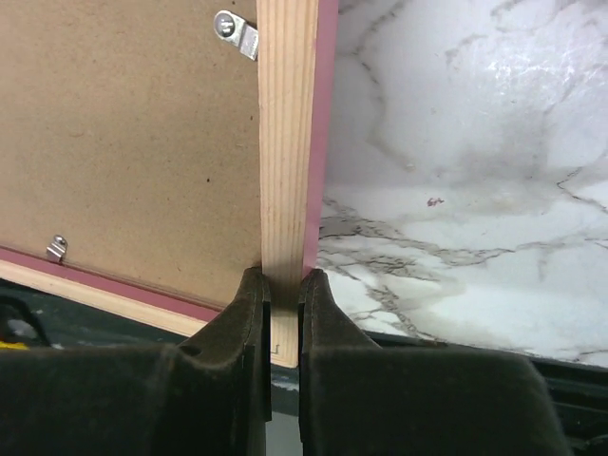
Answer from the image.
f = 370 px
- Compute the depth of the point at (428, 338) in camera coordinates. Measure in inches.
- 9.4 inches
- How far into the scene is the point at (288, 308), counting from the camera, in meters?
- 0.101 meters
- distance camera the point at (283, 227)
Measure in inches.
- 4.7 inches
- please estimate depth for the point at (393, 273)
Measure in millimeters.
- 211 millimeters
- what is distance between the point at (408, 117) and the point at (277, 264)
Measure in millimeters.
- 83 millimeters
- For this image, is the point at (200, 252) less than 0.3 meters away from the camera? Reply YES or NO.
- YES
